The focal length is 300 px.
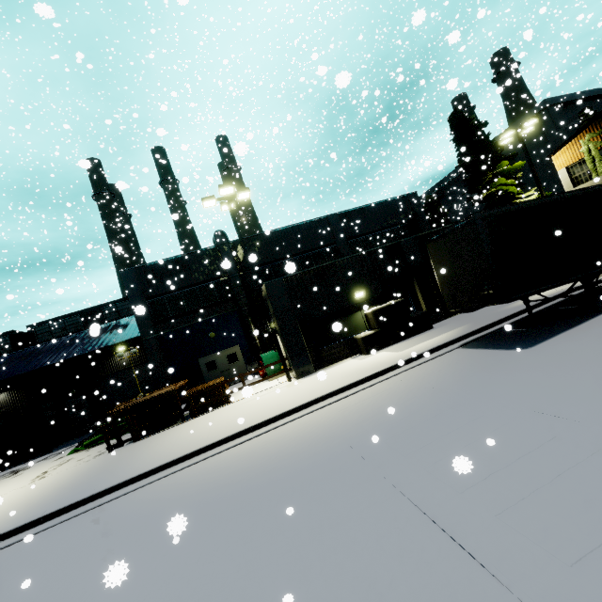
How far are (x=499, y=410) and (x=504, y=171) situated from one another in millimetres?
22960

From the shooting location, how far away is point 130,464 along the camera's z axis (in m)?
10.3

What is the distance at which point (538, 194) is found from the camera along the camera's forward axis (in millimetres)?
21547

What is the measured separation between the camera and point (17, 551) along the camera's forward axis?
7258 millimetres

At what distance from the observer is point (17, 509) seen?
970 cm

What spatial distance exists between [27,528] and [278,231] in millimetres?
20426

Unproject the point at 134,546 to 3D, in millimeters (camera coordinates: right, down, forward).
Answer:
(-3154, 4655, 5719)

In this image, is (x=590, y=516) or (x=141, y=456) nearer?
(x=590, y=516)

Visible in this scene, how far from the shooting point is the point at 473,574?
3.05 metres

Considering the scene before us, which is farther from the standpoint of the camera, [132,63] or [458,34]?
[132,63]

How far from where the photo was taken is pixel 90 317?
29.5 meters

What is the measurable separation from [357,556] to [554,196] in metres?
11.7

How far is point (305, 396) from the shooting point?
36.3 feet

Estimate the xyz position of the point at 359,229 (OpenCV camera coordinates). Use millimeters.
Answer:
(4984, -6020, 25516)

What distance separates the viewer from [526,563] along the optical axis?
297 cm

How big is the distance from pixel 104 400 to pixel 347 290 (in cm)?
2399

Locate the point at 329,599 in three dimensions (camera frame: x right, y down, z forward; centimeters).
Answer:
(32, 329, 331)

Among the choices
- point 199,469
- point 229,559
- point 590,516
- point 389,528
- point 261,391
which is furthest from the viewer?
point 261,391

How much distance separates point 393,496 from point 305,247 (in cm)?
2098

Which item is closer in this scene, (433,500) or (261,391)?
(433,500)

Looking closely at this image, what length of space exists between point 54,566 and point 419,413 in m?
8.21

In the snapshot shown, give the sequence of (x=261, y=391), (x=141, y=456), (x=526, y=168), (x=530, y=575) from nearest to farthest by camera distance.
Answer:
(x=530, y=575), (x=141, y=456), (x=261, y=391), (x=526, y=168)

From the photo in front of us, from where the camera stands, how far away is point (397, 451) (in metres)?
5.80
